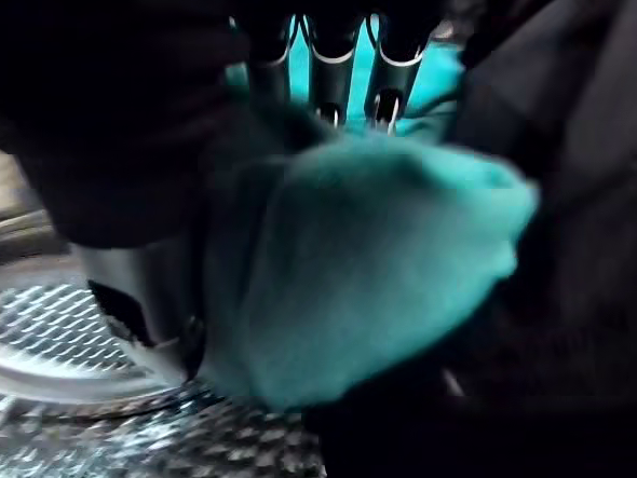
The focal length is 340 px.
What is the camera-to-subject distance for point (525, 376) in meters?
0.077

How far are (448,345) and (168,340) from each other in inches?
2.37

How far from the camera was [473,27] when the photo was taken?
0.122m

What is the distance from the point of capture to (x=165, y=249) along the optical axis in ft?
0.181

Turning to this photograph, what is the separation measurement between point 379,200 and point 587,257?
0.047 meters

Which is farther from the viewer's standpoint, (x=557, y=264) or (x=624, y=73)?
(x=624, y=73)

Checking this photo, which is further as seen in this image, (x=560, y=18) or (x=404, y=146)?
(x=560, y=18)

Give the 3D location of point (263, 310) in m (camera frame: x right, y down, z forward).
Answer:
(-0.012, 0.016, 0.073)

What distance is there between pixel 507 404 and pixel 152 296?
0.255ft

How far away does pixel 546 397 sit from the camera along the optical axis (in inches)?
2.86

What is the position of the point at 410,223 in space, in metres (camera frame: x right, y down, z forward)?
(0.018, -0.003, 0.068)

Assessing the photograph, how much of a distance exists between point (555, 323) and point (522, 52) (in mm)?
93

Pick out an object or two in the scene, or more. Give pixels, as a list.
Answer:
- drum (70, 358)

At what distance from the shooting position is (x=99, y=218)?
50 mm

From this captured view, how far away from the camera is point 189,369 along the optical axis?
74 millimetres

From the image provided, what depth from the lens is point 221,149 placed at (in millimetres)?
74

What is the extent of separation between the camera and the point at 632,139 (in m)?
0.113

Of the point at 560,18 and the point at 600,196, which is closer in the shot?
the point at 600,196
